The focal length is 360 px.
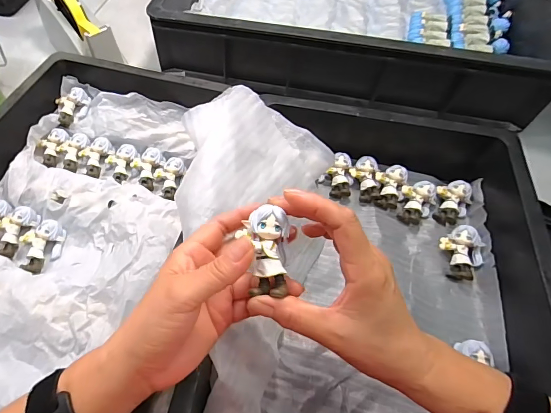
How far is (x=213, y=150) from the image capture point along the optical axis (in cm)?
32.4

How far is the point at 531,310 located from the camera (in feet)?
1.276

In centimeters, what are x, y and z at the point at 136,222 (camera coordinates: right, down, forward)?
(-15.3, 1.7, 37.7)

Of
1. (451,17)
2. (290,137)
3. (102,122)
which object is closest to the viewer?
(290,137)

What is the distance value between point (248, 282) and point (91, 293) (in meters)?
0.181

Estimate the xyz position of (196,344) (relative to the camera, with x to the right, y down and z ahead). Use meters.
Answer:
(-0.056, 0.094, 0.248)

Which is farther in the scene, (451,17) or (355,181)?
(451,17)

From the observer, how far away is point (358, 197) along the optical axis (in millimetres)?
488

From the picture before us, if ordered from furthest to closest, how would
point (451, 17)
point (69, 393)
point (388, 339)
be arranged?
point (451, 17) → point (388, 339) → point (69, 393)

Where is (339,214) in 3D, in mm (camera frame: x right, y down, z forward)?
(39, 4, 236)

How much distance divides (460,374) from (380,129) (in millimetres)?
348

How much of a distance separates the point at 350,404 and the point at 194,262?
0.228m

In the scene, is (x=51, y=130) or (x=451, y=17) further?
(x=451, y=17)

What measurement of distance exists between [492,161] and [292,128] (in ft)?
0.772

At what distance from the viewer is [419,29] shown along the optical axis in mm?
608

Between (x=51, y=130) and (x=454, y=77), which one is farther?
(x=454, y=77)

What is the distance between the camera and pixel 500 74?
19.28 inches

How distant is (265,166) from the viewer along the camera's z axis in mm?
371

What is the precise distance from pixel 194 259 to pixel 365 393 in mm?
236

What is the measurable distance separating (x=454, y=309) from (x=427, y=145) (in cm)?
21.1

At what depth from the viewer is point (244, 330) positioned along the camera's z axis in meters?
0.312

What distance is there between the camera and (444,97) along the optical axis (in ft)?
1.768

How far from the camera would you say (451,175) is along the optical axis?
49.8 cm
